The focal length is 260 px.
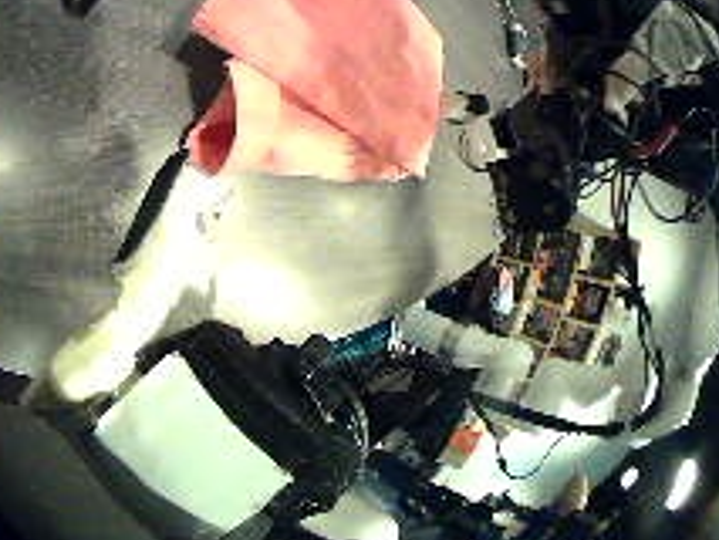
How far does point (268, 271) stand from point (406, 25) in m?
0.318

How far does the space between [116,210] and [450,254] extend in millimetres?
571

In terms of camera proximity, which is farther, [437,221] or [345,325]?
[437,221]

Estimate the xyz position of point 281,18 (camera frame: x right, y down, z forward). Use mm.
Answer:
(-42, -137, 92)

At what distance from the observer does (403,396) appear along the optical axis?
1.950ft

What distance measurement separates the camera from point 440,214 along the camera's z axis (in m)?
0.474

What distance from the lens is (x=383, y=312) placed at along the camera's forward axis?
0.434 meters

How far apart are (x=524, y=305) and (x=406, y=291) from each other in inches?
89.03

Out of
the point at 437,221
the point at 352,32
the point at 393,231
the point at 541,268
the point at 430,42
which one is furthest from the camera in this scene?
the point at 541,268

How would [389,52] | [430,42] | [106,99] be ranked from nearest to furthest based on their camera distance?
[106,99]
[389,52]
[430,42]

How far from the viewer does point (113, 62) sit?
84mm

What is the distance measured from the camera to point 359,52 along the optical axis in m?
0.167

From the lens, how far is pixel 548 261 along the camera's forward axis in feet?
6.599

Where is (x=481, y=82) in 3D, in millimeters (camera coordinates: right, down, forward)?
(313, -425, 475)

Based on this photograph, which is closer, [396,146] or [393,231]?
[396,146]

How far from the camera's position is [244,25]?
0.256ft

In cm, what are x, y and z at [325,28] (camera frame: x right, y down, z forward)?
(-2.1, -17.0, 12.8)

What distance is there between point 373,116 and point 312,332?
264mm

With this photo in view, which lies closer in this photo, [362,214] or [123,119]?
[123,119]

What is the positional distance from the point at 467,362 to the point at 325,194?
1.577ft

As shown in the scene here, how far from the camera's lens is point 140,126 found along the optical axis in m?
0.122

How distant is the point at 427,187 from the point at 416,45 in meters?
0.228

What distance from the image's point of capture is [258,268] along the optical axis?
0.243 metres
